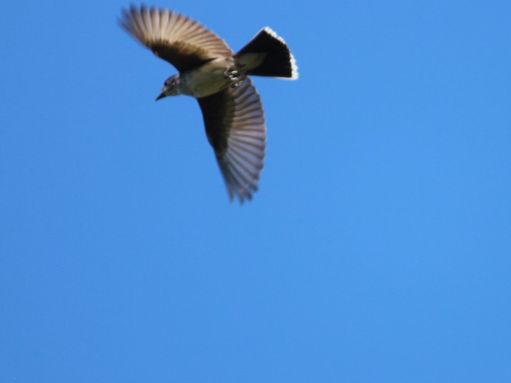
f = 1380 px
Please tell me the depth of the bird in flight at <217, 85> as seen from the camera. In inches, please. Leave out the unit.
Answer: 80.3
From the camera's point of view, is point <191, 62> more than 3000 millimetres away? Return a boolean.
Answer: False
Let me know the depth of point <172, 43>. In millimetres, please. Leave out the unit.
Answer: 2005
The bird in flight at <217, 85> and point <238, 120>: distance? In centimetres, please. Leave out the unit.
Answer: 9.9
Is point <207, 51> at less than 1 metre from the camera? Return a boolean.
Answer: False
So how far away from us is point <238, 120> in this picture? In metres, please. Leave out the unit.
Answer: 2.126
